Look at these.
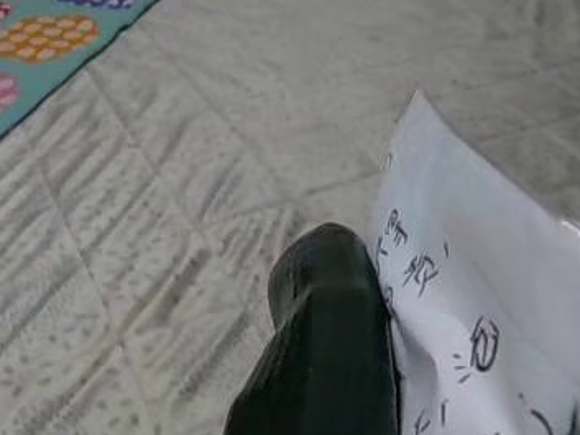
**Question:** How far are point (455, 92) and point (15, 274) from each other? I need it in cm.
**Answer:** 50.1 cm.

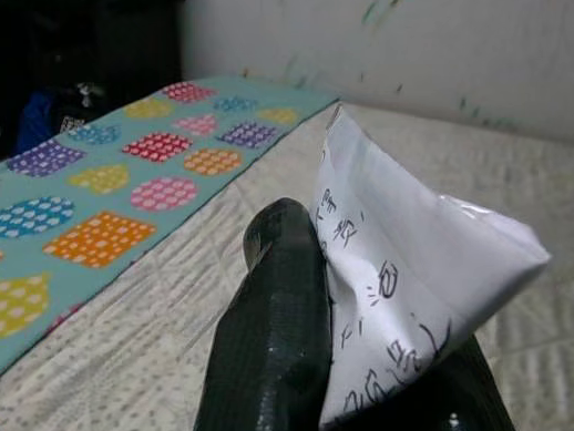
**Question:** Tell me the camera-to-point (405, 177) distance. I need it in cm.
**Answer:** 6.7 cm.

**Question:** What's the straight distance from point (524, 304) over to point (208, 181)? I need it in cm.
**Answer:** 62.2 cm.

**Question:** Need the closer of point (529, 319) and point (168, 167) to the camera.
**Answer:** Point (529, 319).

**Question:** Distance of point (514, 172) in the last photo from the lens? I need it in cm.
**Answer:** 103.4 cm.

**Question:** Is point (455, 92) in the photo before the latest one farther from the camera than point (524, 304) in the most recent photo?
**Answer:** Yes.

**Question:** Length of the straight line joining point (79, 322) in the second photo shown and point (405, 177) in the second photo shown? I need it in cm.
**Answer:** 62.4 cm.

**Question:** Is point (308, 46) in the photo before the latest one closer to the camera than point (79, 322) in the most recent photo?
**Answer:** No.

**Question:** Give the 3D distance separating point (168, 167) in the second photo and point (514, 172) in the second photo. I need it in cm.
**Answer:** 78.8 cm.

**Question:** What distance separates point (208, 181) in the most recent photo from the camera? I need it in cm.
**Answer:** 94.7 cm.

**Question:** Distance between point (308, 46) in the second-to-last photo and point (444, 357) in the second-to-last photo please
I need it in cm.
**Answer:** 82.9 cm.

